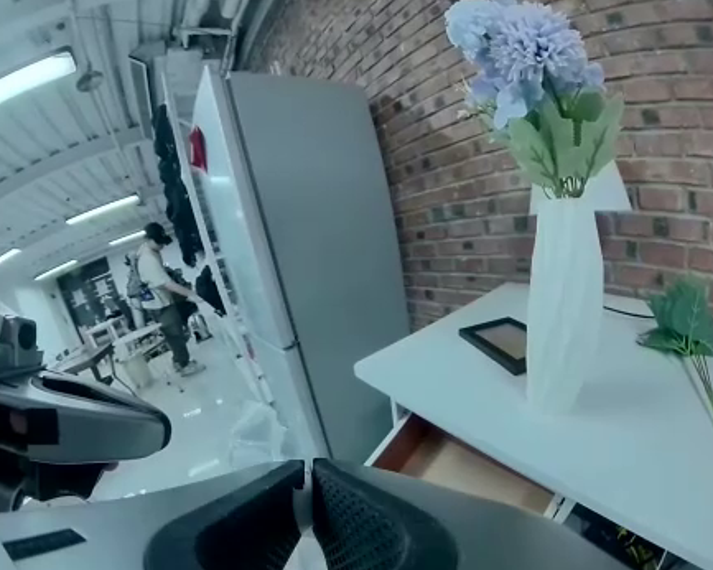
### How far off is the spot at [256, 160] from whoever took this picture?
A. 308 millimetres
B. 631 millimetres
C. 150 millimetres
B.

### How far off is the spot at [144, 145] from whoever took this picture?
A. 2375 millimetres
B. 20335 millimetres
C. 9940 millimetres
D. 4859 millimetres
A.

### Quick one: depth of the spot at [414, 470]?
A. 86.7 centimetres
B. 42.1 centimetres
B.

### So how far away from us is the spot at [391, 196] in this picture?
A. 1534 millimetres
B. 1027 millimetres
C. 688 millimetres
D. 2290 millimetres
B.

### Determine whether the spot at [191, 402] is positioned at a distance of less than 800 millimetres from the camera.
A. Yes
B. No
B.

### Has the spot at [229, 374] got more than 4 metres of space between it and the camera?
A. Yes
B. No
B.

